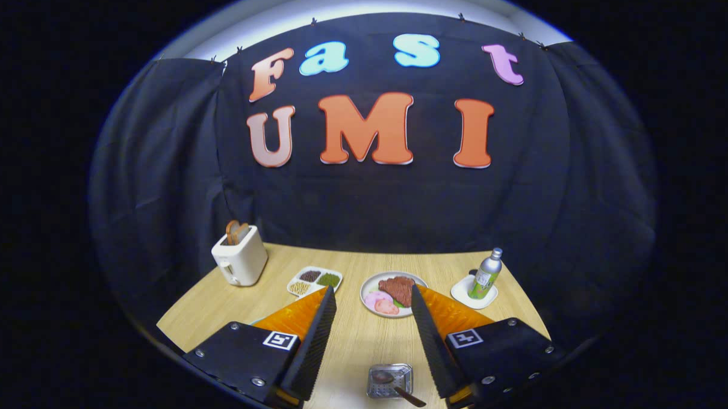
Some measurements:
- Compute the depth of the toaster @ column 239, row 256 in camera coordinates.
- Approximately 524mm
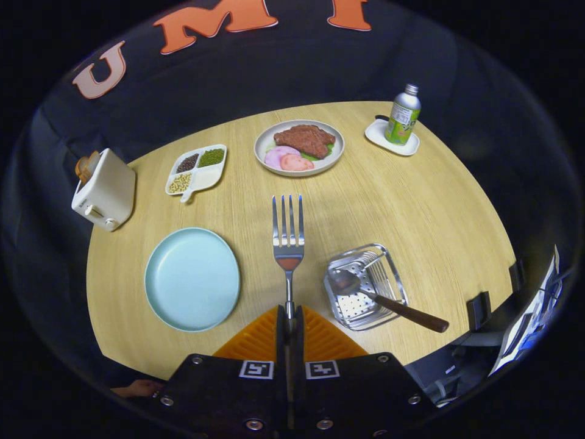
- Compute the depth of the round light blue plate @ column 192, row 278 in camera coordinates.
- Approximately 315mm
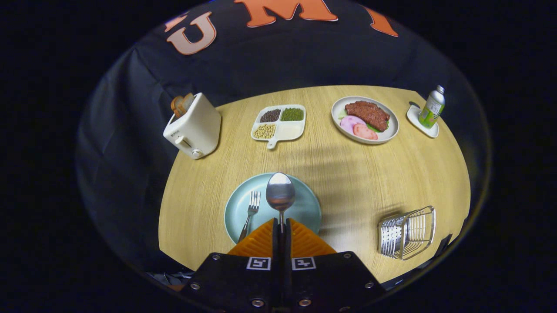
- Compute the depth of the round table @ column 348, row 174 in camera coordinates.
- Approximately 299mm
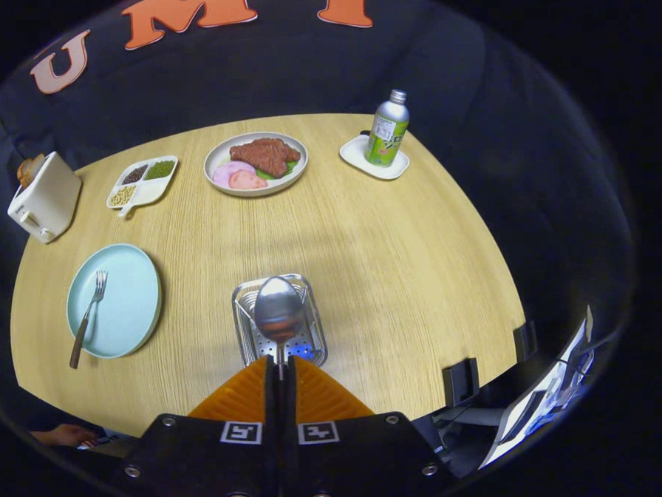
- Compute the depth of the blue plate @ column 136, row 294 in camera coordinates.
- Approximately 271mm
